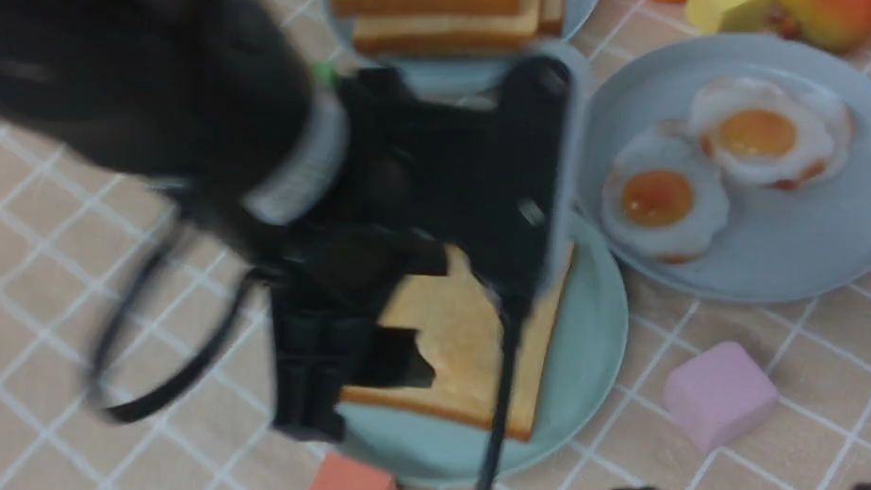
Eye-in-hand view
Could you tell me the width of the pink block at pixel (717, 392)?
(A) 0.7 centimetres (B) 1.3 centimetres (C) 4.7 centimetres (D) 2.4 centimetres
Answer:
C
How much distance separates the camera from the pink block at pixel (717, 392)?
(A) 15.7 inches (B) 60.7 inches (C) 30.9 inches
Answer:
A
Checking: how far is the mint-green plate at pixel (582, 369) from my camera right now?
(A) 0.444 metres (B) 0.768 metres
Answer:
A
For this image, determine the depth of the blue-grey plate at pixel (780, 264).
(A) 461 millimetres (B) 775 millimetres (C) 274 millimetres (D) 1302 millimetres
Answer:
A
